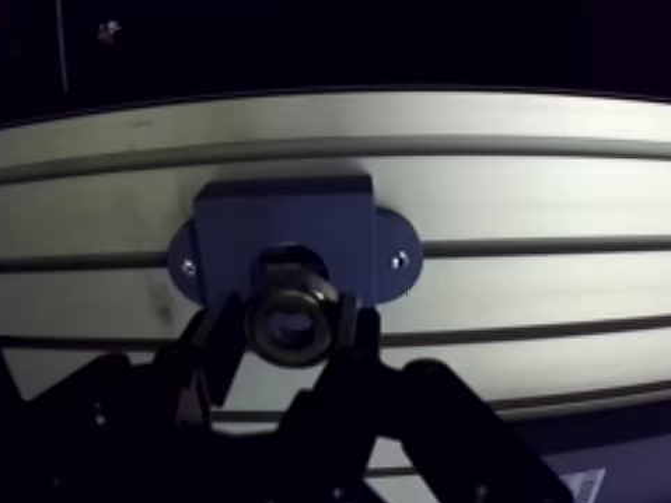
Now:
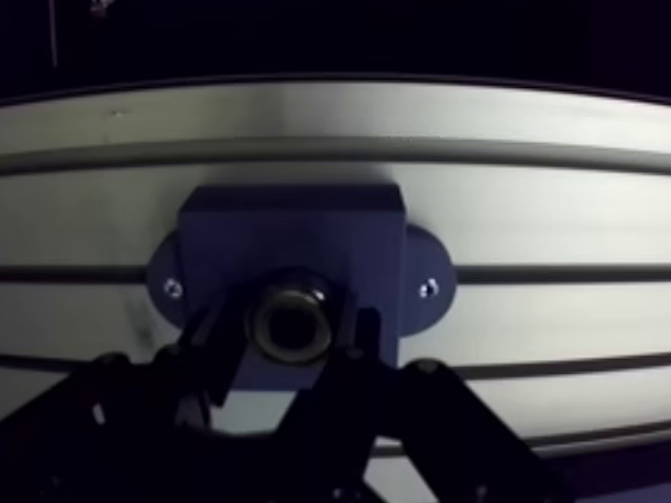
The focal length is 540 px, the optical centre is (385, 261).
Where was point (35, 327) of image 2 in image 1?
[68, 310]
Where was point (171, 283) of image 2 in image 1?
[188, 264]
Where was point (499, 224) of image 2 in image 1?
[460, 206]
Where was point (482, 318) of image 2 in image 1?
[449, 288]
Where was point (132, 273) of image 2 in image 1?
[154, 259]
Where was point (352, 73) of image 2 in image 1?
[332, 86]
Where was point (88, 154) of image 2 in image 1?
[116, 159]
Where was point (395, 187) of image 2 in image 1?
[368, 176]
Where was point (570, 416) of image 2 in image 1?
[541, 379]
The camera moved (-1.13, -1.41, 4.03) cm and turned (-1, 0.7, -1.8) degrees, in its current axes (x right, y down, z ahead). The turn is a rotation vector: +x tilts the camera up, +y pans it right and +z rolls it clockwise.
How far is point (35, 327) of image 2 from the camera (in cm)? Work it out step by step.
Match in image 1: (68, 310)
Lens distortion: too large to triangulate
Depth ≈ 21.0 cm
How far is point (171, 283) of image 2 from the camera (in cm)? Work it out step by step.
Match in image 1: (188, 264)
Lens distortion: too large to triangulate
Depth ≈ 19.8 cm
